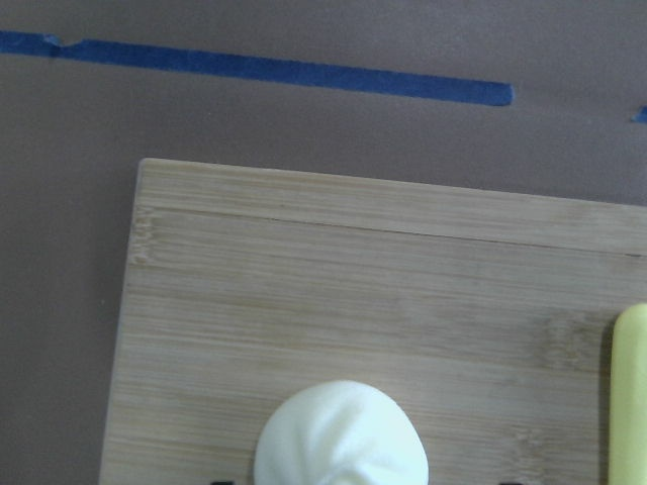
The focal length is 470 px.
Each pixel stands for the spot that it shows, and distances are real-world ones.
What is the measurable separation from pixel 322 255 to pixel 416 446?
7.5cm

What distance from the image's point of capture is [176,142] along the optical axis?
19.9cm

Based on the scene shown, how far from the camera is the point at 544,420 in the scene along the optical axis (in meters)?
0.17

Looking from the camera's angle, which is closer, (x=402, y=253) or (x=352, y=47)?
(x=402, y=253)

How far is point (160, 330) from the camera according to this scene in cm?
17.9

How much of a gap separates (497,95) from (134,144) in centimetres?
15.6

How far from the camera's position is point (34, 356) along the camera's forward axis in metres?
0.20

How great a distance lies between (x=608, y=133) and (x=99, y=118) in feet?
0.71

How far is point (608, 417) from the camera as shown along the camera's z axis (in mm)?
175

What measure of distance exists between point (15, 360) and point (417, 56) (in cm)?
21.3

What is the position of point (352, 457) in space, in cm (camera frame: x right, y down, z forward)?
(0.8, 6.6, 14.3)

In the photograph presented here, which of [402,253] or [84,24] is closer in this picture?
[402,253]

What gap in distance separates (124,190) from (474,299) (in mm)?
150

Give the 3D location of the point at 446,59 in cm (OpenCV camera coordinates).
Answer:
(5.2, -7.8, 20.0)

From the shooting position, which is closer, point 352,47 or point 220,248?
point 220,248

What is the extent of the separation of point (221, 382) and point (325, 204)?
0.08 metres

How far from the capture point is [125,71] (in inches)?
7.90

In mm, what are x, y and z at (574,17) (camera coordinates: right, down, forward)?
(108, -96, 200)

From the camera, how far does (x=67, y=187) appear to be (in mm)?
199

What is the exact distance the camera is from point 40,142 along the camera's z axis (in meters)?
0.20

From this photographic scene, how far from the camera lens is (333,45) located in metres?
0.20
